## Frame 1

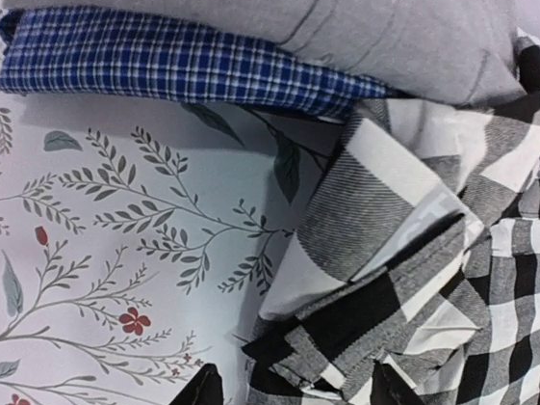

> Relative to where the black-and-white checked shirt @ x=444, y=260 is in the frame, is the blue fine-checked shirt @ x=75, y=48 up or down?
up
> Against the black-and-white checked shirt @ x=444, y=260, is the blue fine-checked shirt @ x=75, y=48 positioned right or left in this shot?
left
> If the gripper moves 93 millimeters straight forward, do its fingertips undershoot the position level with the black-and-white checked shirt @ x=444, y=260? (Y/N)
N
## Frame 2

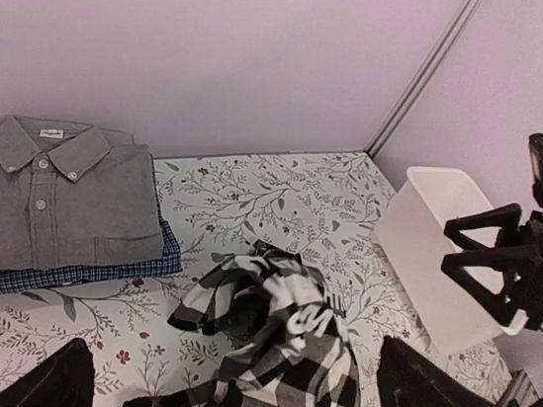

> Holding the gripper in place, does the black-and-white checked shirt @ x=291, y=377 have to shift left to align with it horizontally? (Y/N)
Y
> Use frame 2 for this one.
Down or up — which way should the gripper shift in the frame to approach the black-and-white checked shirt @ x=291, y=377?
down
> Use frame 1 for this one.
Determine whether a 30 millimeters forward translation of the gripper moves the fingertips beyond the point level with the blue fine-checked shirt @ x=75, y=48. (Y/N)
N
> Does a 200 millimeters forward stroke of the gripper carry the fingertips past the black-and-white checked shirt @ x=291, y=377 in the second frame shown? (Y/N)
Y
